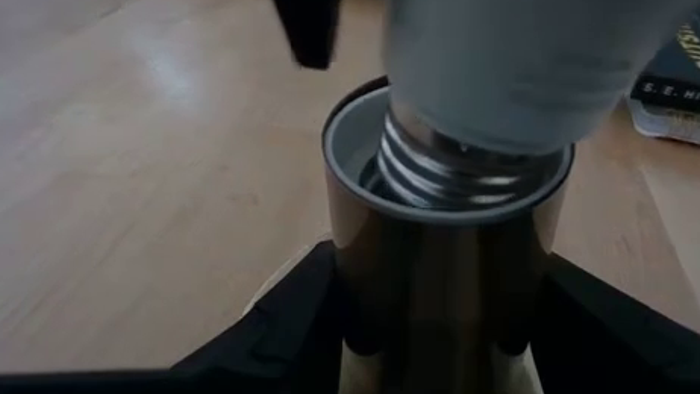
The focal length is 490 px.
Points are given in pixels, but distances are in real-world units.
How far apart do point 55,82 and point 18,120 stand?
0.113ft

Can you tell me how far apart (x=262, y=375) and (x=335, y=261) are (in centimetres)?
3.6

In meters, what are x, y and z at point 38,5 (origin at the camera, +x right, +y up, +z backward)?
(-0.192, 0.119, -0.314)

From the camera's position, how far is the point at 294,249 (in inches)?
6.53

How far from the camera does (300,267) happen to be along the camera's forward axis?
0.301 ft

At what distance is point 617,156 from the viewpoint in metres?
0.215

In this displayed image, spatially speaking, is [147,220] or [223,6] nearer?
[147,220]

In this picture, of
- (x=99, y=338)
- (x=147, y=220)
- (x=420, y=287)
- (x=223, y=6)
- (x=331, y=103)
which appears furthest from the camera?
(x=223, y=6)

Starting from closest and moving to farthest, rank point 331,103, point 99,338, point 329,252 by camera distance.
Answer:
point 329,252, point 99,338, point 331,103

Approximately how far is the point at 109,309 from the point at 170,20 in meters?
0.216

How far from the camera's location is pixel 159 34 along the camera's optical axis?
288 millimetres

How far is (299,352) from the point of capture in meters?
0.063

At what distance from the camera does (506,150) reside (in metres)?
0.063

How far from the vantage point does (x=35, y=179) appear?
18.7cm

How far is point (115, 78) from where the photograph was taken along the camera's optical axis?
24.7cm

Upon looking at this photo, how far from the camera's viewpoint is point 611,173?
0.206 metres

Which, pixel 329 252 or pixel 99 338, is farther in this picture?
pixel 99 338

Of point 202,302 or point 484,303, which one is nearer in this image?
point 484,303

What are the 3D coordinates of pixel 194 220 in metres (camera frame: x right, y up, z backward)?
(-0.053, -0.008, -0.174)

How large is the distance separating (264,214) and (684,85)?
20.3cm

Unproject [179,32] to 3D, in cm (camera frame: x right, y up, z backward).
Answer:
(-9.9, 9.6, -29.1)

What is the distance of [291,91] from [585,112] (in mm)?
198

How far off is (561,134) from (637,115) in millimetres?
209
